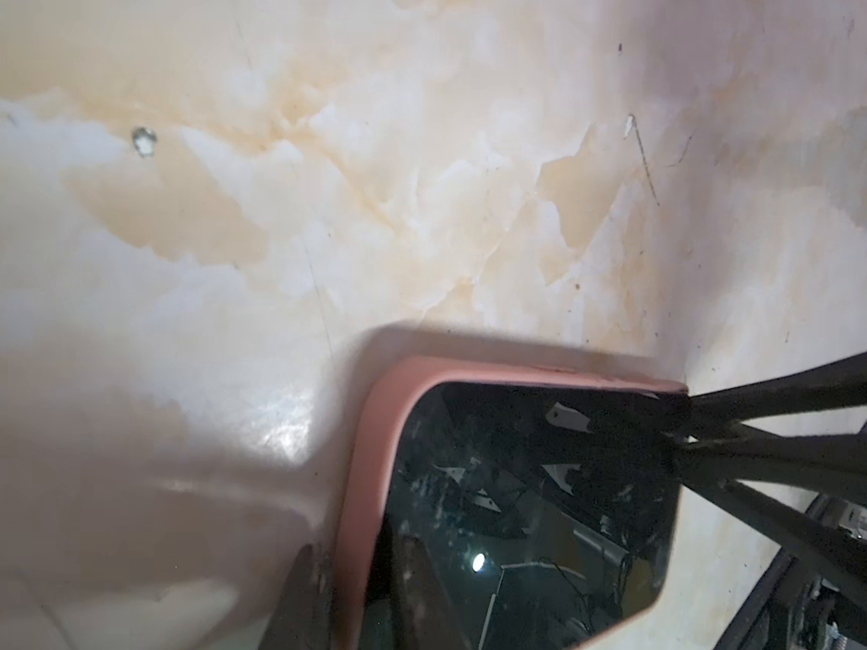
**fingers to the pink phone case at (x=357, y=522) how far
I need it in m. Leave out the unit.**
0.011

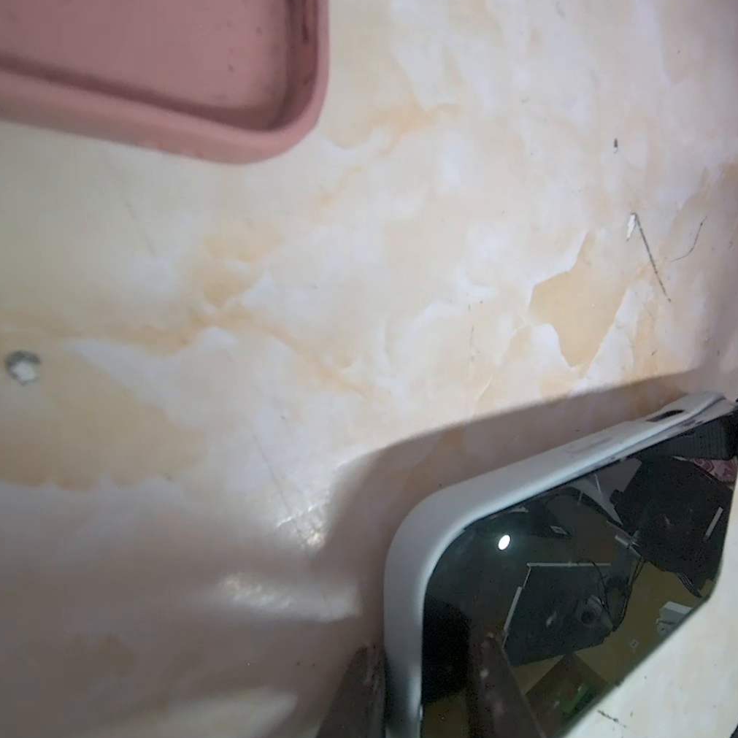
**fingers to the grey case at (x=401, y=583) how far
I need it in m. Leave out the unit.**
0.020

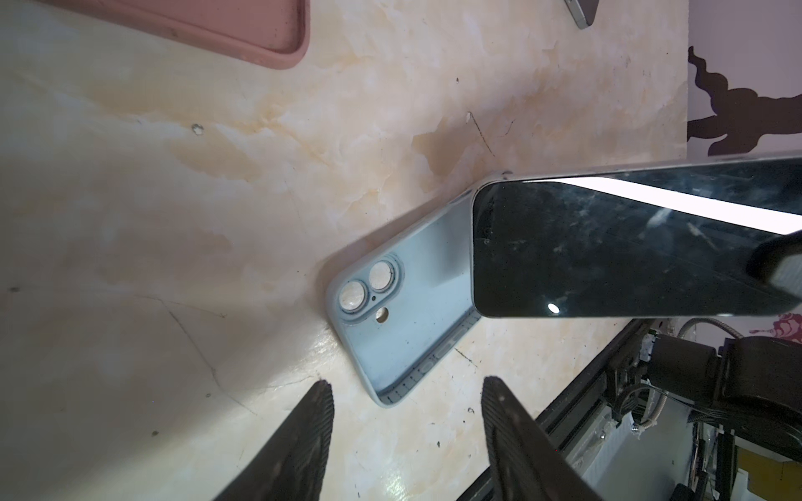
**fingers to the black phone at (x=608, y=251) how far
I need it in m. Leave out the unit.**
0.106

